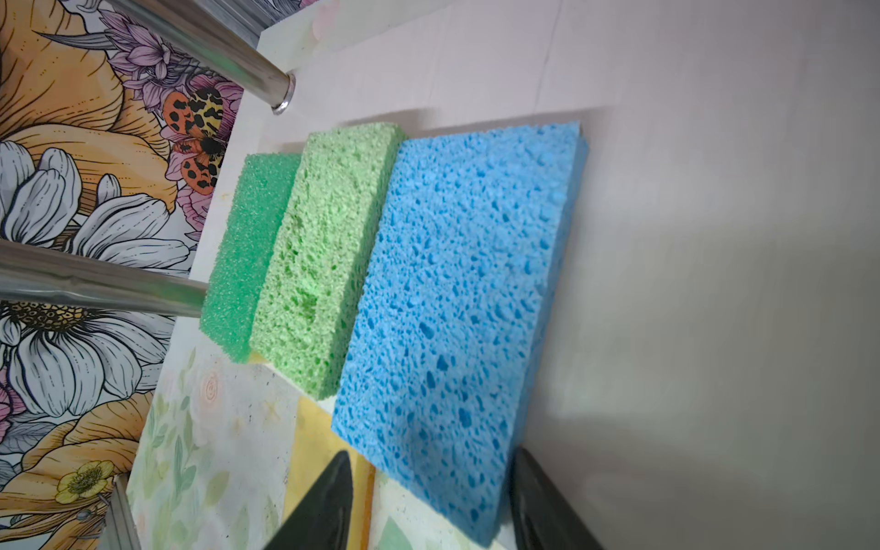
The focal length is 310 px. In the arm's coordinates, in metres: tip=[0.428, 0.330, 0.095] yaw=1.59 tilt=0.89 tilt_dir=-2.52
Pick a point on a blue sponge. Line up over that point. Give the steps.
Blue sponge: at (447, 338)
Spot straight below the gripper: (437, 463)
Error right in the picture ≈ 0.004 m
Error up in the picture ≈ 0.036 m
Picture right, in the arm's axes = (cos(yaw), sin(yaw)) = (cos(1.59), sin(1.59)) = (-0.019, 1.000)
Picture up, in the arm's axes = (-sin(yaw), cos(yaw)) = (-1.000, -0.019)
Move = error right × picture right + error up × picture up = 0.004 × (-0.019, 1.000) + 0.036 × (-1.000, -0.019) = (-0.036, 0.003) m
Goal = tip + move = (0.428, 0.330) + (-0.036, 0.003) = (0.392, 0.333) m
Distance to move = √((-0.036)² + 0.003²) = 0.036 m
Already lined up (within 0.02 m)? 0.036 ≥ 0.02, so no
